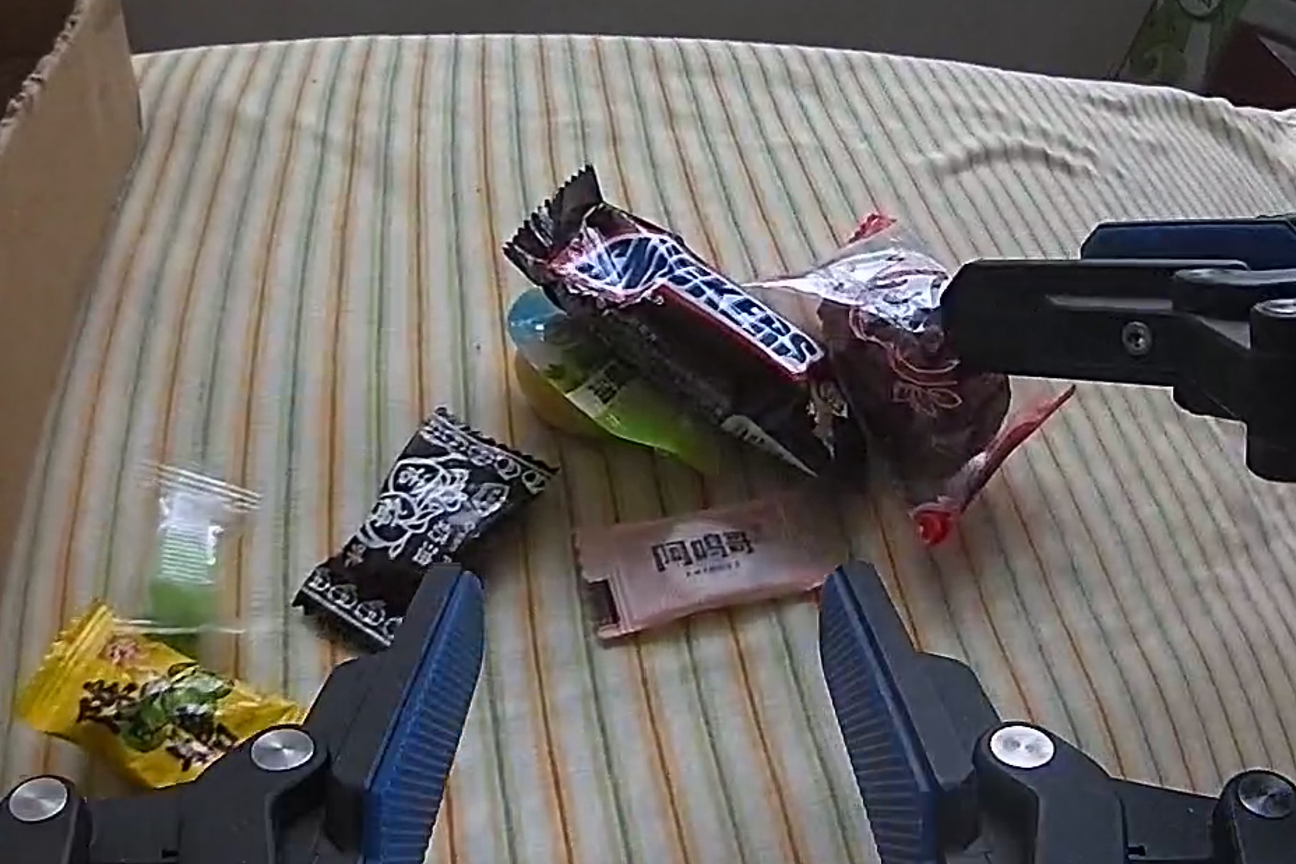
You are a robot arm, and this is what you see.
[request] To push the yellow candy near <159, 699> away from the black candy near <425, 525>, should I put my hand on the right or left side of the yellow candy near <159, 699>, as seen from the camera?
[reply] right
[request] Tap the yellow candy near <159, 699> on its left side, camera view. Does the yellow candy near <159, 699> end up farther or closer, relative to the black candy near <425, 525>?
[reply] closer
